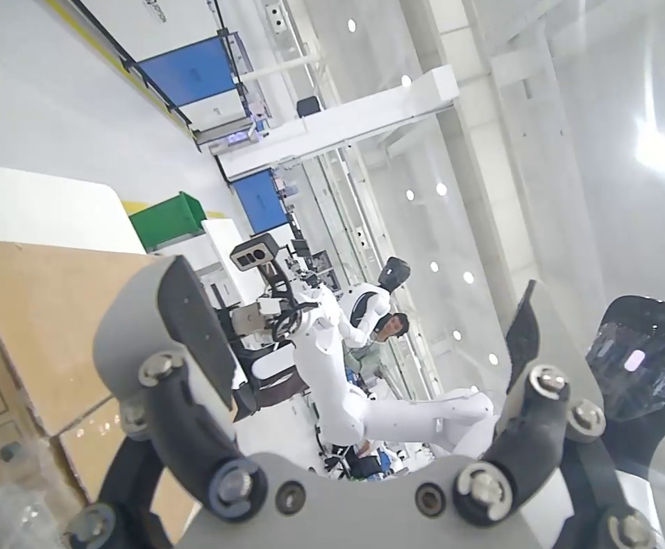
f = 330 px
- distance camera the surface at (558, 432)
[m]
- About 0.068 metres.
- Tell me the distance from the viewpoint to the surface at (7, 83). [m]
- 1.570 metres, roughly.
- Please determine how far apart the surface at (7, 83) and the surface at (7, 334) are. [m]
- Around 2.186 metres.
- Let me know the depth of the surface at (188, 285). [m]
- Roughly 0.106 metres from the viewpoint.
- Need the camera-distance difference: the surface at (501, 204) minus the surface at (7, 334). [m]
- It's 4.903 metres deeper.
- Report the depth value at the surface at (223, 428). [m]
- Depth: 0.078 metres.
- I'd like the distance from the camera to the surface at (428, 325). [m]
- It's about 7.050 metres away.
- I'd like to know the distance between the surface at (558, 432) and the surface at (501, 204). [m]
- About 5.799 metres, straight-line.
